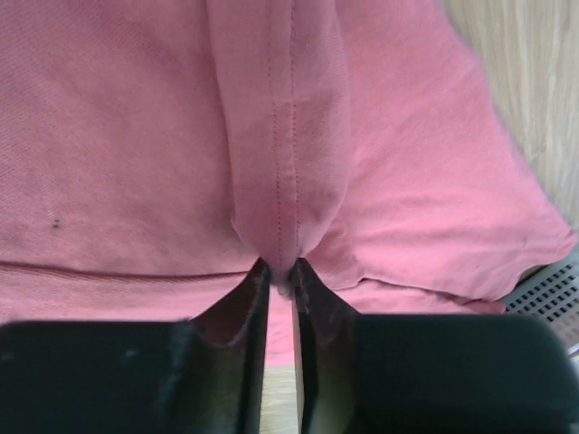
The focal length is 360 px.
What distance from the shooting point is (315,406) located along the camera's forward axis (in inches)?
2.66

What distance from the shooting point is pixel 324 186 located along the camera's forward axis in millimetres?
134

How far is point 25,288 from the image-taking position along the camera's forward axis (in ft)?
0.348

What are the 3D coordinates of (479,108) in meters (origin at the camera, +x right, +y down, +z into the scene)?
(0.088, -0.052, 0.164)

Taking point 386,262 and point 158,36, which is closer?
point 158,36

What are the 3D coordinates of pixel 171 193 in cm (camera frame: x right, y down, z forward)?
(-4.1, -0.9, 12.3)

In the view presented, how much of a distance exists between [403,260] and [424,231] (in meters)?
0.028

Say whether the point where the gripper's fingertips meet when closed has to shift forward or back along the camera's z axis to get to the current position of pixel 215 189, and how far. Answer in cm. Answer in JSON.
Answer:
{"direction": "back", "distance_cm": 1.9}

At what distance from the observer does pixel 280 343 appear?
24.7cm

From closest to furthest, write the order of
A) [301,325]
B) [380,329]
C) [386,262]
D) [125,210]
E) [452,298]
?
[380,329]
[301,325]
[125,210]
[386,262]
[452,298]

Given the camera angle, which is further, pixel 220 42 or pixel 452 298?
pixel 452 298

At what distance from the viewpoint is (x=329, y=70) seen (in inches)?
4.37

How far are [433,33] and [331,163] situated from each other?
0.189 feet

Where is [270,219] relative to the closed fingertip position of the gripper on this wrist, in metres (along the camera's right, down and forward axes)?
(-0.004, -0.018, -0.016)

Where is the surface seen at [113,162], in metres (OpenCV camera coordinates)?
(-0.053, -0.017, 0.106)

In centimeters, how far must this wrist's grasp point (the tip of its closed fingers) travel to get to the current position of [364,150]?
6.1

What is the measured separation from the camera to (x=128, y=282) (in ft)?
0.424

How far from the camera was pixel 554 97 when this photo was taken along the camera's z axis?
20.9cm

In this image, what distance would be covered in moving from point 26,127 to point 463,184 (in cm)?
21.3

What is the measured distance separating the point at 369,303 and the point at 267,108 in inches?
8.09

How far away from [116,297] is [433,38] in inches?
5.81

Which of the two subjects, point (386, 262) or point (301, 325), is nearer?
point (301, 325)

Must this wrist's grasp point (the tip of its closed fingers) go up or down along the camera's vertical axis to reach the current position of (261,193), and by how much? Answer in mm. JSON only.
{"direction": "up", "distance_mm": 28}

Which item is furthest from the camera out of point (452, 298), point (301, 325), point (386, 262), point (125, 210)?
point (452, 298)

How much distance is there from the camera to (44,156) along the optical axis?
95mm

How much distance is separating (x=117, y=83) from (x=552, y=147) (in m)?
0.287

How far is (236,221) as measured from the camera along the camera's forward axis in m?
0.135
